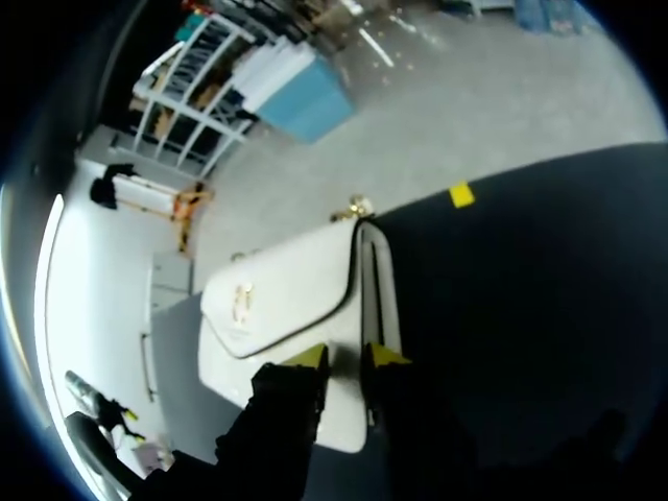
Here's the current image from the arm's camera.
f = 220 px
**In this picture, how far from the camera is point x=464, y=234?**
Its depth is about 12.9 cm.

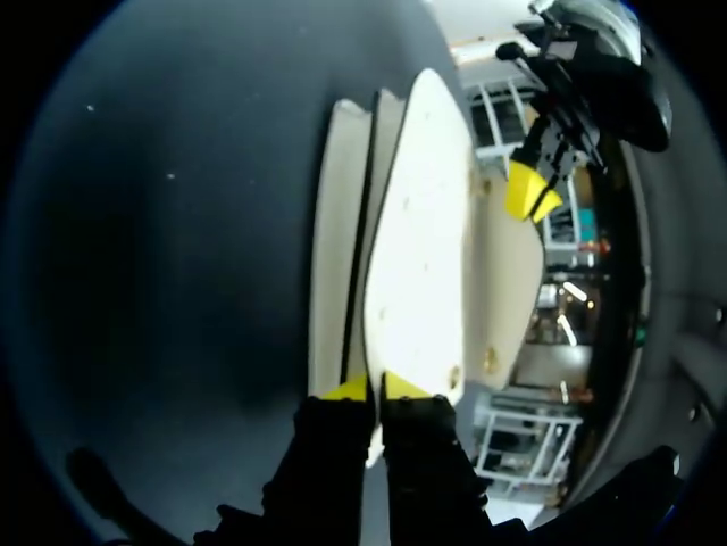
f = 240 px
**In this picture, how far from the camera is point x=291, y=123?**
Its depth is about 9.7 cm.

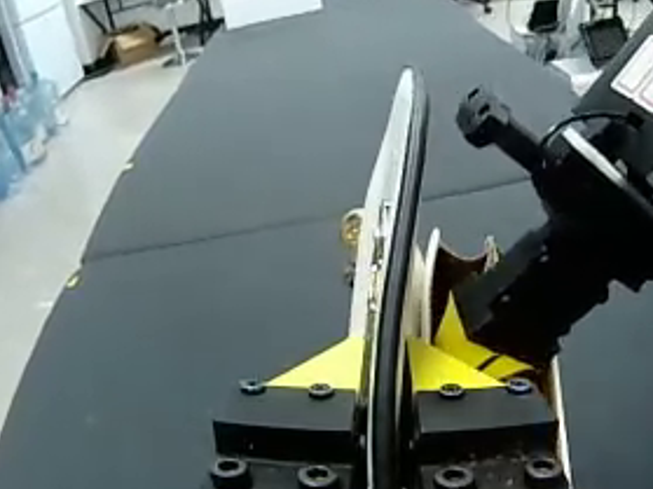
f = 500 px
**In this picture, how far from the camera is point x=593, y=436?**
Its depth is about 27.8 cm.

